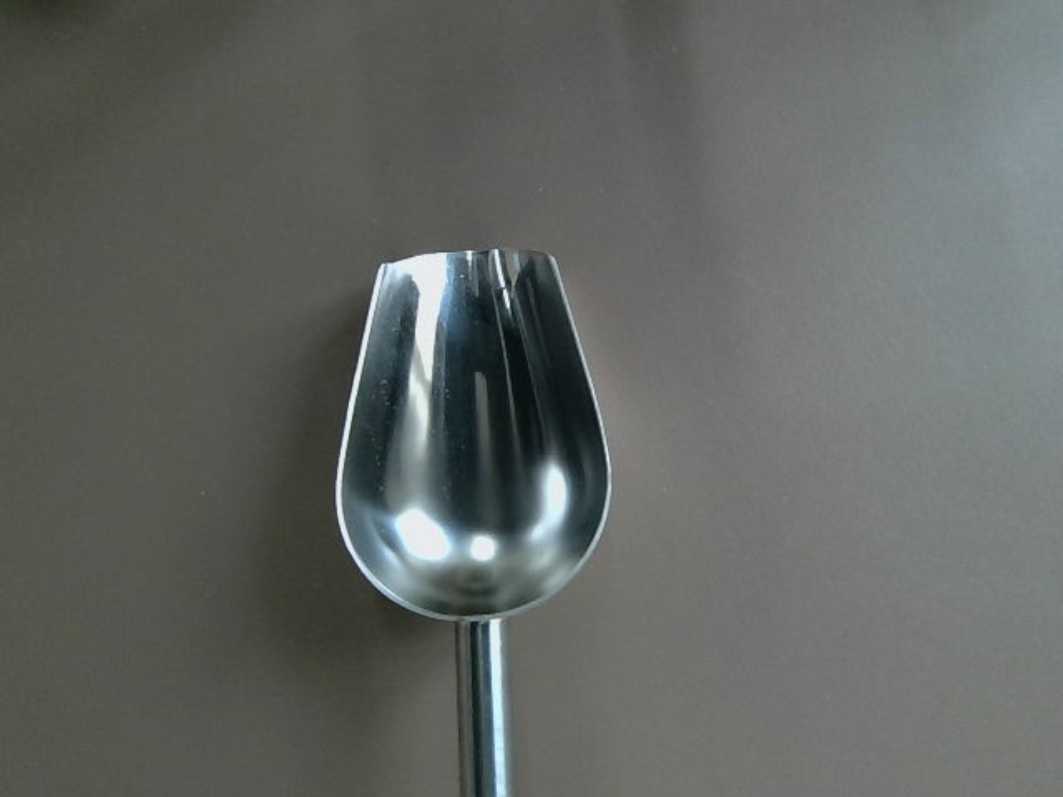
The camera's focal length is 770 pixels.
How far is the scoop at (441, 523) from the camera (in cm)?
26.9
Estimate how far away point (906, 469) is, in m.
0.30
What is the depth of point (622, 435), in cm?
31.0
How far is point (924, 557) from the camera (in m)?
0.30
